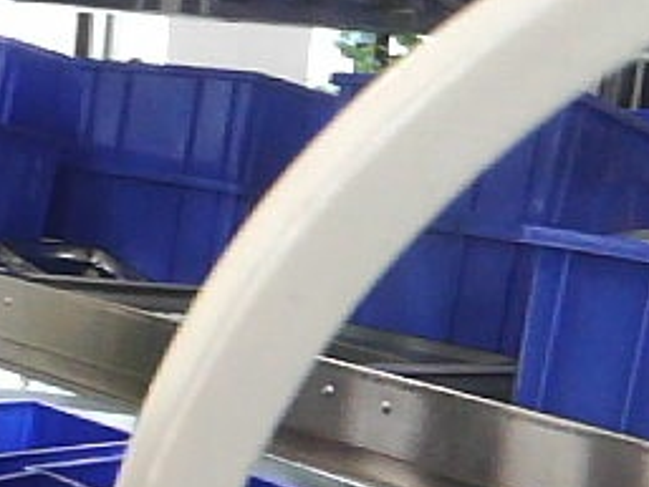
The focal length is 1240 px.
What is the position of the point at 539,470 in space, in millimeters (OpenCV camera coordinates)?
(151, 164, 927)

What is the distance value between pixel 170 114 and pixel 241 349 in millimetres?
1378

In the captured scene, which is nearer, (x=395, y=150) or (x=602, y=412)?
(x=395, y=150)

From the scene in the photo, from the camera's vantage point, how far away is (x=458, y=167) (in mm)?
88

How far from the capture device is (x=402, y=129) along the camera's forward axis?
0.286 ft

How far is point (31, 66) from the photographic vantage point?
5.554 feet

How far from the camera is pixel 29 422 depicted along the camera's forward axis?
2.387 m

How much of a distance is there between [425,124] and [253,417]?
24 mm

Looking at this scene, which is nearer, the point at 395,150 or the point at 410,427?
the point at 395,150

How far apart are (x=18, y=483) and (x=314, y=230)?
1913 mm

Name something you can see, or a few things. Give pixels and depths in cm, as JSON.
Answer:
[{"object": "white curved PVC pipe", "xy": [339, 180], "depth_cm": 8.8}]

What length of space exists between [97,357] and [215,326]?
0.939 meters

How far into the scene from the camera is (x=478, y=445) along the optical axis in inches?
36.89

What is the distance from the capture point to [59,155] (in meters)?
1.790

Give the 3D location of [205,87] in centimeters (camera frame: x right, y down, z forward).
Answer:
(-12.5, -16.7, 132.7)

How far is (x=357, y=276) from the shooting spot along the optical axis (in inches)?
3.53

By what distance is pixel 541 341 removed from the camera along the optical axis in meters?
0.972
